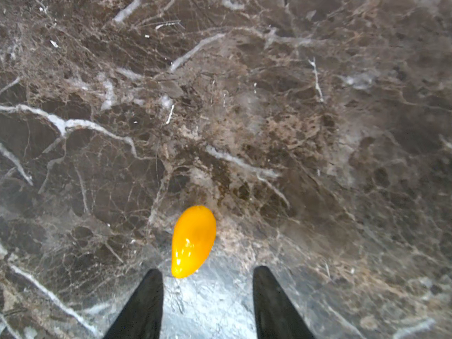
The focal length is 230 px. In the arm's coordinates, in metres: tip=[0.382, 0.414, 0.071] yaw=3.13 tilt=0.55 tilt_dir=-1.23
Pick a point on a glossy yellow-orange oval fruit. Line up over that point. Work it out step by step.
Glossy yellow-orange oval fruit: pixel (193, 238)
Where the gripper would land: (223, 237)
Error right in the image ≈ -0.013 m
Error up in the image ≈ 0.006 m
Image right, in the arm's axes = (cos(yaw), sin(yaw)) = (cos(3.13), sin(3.13)) = (-1.000, 0.012)
Image up, in the arm's axes = (-sin(yaw), cos(yaw)) = (-0.012, -1.000)
Move = error right × image right + error up × image up = -0.013 × (-1.000, 0.012) + 0.006 × (-0.012, -1.000) = (0.013, -0.006) m
Target = tip + move = (0.382, 0.414) + (0.013, -0.006) = (0.395, 0.408) m
Distance to move = √(0.013² + (-0.006)²) = 0.014 m
Already lined up (within 0.02 m)? 0.014 < 0.02, so yes
